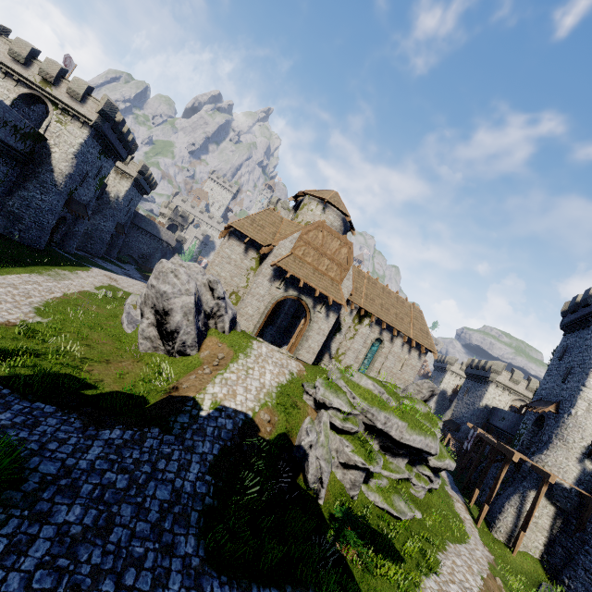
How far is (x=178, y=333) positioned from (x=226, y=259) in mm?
7958

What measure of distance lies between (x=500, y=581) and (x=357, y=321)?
16.9 meters

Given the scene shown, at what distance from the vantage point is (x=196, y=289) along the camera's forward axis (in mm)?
15375

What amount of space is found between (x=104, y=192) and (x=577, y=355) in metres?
64.4

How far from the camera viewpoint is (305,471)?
41.5 ft

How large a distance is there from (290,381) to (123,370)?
8161 mm

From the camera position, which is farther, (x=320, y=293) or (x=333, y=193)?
(x=333, y=193)

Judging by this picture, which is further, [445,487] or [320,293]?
[445,487]

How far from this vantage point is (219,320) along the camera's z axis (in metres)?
17.2

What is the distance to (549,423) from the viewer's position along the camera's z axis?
82.5ft

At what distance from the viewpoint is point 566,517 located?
20.7 m

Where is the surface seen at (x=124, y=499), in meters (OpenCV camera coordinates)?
(-4.24, 5.04, 7.31)

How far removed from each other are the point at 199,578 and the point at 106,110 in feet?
127

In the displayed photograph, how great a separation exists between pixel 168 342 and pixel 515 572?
25.4 metres

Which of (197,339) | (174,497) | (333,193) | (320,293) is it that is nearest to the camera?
(174,497)

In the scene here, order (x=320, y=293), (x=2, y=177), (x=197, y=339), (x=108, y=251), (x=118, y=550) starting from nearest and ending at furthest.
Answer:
(x=118, y=550), (x=197, y=339), (x=320, y=293), (x=2, y=177), (x=108, y=251)

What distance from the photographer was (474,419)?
46.9m

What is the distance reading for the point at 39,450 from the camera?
7.43 m

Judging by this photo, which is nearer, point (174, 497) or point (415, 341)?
point (174, 497)

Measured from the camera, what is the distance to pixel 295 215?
24.3 meters

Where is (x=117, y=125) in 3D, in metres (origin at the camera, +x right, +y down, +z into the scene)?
(-19.77, -18.85, 32.69)

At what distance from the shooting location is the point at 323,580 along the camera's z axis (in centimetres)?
839

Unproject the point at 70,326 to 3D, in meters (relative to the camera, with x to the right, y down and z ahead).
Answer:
(-11.83, 1.58, 15.55)
